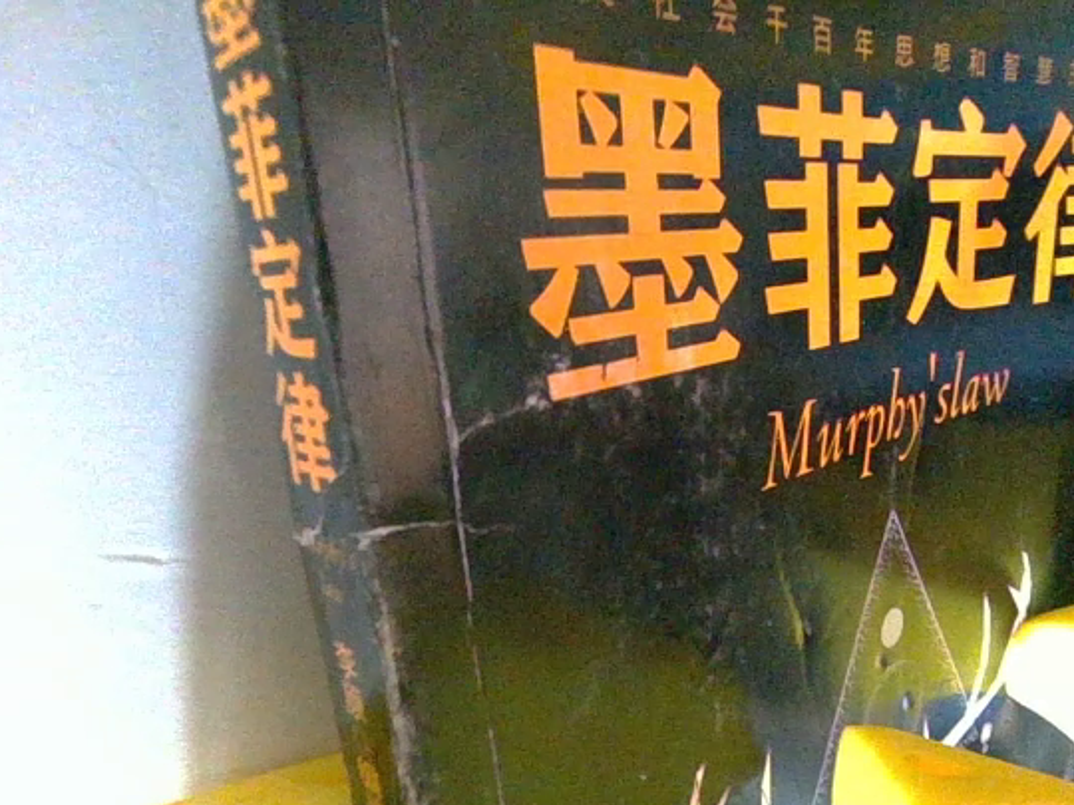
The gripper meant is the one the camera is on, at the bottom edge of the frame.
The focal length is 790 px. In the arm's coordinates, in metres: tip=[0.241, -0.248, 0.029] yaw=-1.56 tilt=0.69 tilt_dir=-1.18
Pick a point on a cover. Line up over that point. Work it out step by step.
Cover: at (707, 332)
Where the gripper would land: (638, 766)
Error right in the picture: about 0.006 m
Error up in the picture: about 0.051 m
Picture right, in the arm's axes = (cos(yaw), sin(yaw)) = (cos(-1.56), sin(-1.56)) = (0.011, -1.000)
Picture up, in the arm's axes = (-sin(yaw), cos(yaw)) = (1.000, 0.011)
Move = error right * picture right + error up * picture up = 0.006 * (0.011, -1.000) + 0.051 * (1.000, 0.011) = (0.051, -0.005) m
Target = tip + move = (0.241, -0.248) + (0.051, -0.005) = (0.292, -0.253) m
Distance to move = sqrt(0.051^2 + (-0.005)^2) = 0.051 m
Lined up already (within 0.02 m)? 0.051 >= 0.02, so no
